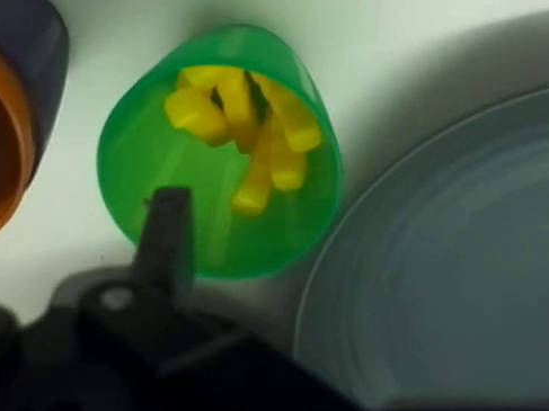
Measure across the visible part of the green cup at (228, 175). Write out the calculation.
Real size ≈ 8.1 cm
Edges: (159, 63), (286, 268)
Size in the image = sqrt((286 - 159)^2 + (268 - 63)^2) = 241 px
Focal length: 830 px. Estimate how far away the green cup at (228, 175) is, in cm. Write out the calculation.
Distance = focal length * real size / size in the image = 830 * 8.1 / 241 = 27.9 cm
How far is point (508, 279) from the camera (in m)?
0.353
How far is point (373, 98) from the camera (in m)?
0.330
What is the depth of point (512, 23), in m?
0.313
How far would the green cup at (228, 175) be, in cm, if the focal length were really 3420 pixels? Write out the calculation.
Distance = focal length * real size / size in the image = 3420 * 8.1 / 241 = 114.9 cm
